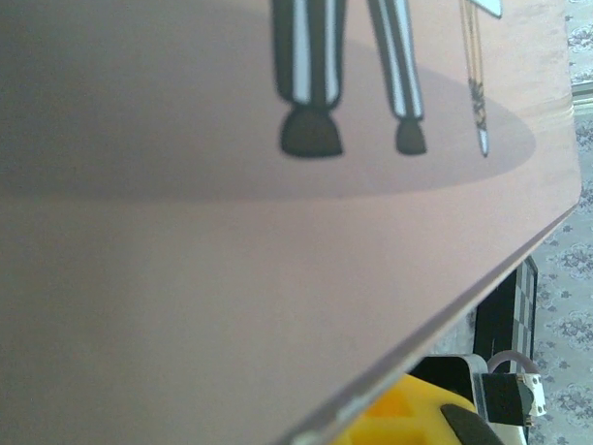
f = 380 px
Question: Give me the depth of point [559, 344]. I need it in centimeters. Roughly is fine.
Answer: 62cm

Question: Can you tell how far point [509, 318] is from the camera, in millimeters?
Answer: 434mm

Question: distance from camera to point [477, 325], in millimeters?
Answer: 452mm

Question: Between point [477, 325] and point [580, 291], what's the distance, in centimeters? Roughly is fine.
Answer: 31cm

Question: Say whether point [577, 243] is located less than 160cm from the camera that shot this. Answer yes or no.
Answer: yes

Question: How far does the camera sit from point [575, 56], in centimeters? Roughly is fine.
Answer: 61cm

